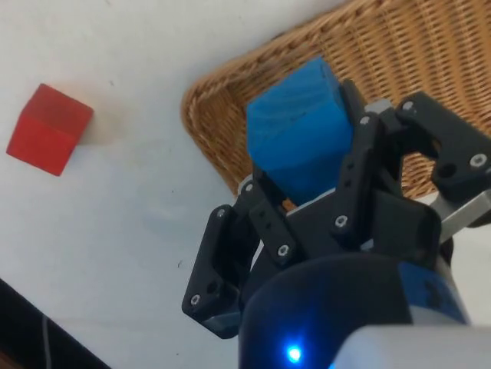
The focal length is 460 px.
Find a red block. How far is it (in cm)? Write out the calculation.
Location: (48, 130)
Edge pixels: (31, 164), (66, 95)
Apparent size = sqrt((66 - 31)^2 + (164 - 95)^2) = 77 px
True size ≈ 6.7 cm
Distance = focal length * true size / apparent size = 460 * 6.7 / 77 = 40.0 cm
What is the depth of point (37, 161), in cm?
40.7
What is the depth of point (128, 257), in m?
0.568
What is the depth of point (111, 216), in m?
0.521
